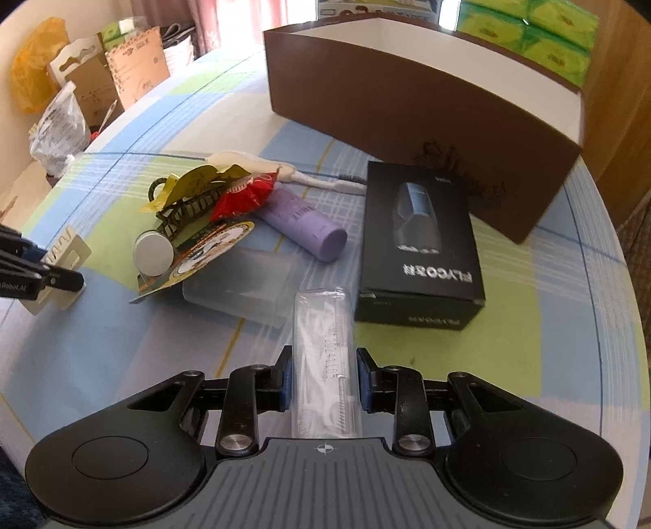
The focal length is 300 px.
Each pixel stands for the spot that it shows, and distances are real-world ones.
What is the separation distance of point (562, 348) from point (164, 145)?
496 mm

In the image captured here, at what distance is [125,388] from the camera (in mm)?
177

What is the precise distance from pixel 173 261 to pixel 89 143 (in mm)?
1093

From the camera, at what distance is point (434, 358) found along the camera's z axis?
192 mm

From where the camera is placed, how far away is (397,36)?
0.37m

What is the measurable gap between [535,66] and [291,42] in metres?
0.32

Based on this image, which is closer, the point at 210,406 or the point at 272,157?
the point at 210,406

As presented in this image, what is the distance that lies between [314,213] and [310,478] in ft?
0.65

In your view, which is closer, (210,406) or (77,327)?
(210,406)

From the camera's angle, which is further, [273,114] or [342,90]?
[273,114]

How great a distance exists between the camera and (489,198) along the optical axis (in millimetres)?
234

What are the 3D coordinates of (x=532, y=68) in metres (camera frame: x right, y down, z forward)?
(0.285, -0.291, 0.263)

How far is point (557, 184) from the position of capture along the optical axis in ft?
0.57

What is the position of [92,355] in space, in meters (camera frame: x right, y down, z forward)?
(-0.188, 0.060, 0.189)

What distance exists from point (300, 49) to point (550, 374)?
1.233 ft

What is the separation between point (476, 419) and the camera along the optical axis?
6.2cm

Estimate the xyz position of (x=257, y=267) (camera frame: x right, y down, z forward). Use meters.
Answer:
(-0.049, -0.010, 0.221)

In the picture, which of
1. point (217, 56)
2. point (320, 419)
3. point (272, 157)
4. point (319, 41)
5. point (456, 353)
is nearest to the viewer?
point (320, 419)

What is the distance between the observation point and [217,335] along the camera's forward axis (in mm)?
201

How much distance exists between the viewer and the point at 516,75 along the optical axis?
28.9cm

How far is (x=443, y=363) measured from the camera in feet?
0.62

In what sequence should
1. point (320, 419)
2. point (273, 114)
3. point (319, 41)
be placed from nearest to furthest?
point (320, 419), point (319, 41), point (273, 114)

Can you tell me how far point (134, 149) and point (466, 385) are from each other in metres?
0.46
